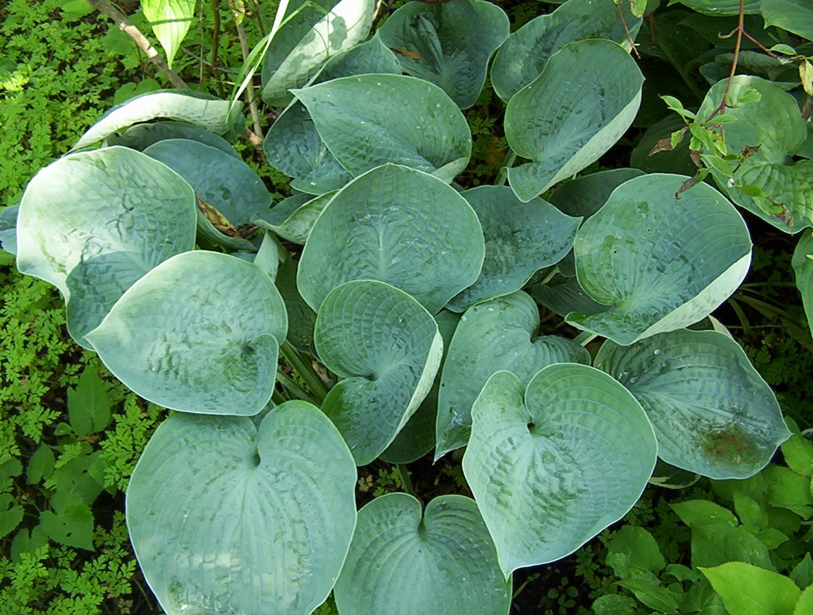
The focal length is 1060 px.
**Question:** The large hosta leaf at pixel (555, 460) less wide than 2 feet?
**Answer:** Yes

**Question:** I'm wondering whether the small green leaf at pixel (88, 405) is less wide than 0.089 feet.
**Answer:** No

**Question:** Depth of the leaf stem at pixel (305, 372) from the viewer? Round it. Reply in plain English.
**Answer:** The depth of the leaf stem at pixel (305, 372) is 5 feet.

